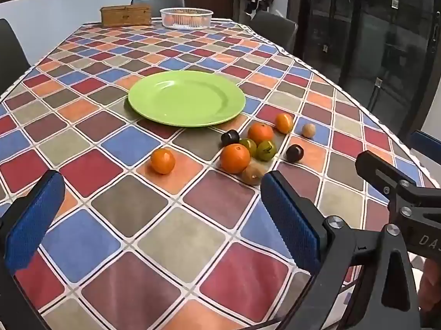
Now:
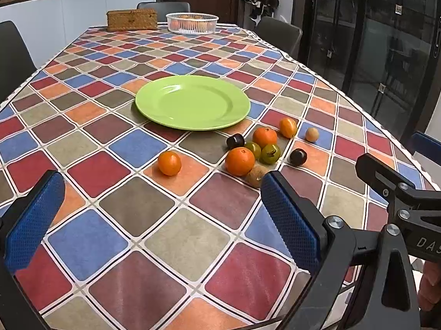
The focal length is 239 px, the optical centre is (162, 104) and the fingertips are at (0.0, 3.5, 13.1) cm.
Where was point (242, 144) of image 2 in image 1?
[237, 141]
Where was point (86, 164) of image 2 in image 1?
[78, 163]
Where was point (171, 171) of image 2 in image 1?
[164, 169]
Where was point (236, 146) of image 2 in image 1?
[231, 143]
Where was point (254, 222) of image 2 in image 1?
[250, 221]
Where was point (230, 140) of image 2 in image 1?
[224, 137]
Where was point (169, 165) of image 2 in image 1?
[162, 163]
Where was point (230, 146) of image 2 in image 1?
[224, 143]
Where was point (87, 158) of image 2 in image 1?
[79, 157]
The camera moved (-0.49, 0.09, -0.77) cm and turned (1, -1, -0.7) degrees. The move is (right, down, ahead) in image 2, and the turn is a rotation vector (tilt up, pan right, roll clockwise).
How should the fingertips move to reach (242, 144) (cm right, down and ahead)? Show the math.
In image 1: (237, 141)
Lens distortion: small
Corrected for the turn = (237, 141) rotated by (-1, 1, 0.7) degrees = (241, 146)
Disparity in y = 146 − 144 = 2 px, too small to triangulate
Depth by eye ≈ 33.7 cm
Right of the camera ≈ 11.8 cm
Down from the camera ≈ 5.9 cm
Offset = (right, down, depth) − fingertips = (11.8, 5.9, 33.7) − (0.0, 3.5, 13.1) = (11.8, 2.4, 20.6) cm
Is that point where the fingertips would close? no
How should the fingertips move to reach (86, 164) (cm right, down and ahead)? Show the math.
In image 1: (78, 163)
Lens distortion: small
Corrected for the turn = (78, 163) rotated by (-1, 1, 0.7) degrees = (82, 166)
Disparity in x = 82 − 86 = -4 px, too small to triangulate
Depth by eye ≈ 32.1 cm
Right of the camera ≈ -11.0 cm
Down from the camera ≈ 8.5 cm
Offset = (right, down, depth) − fingertips = (-11.0, 8.5, 32.1) − (0.0, 3.5, 13.1) = (-11.0, 5.0, 19.0) cm
Is that point where the fingertips would close? no
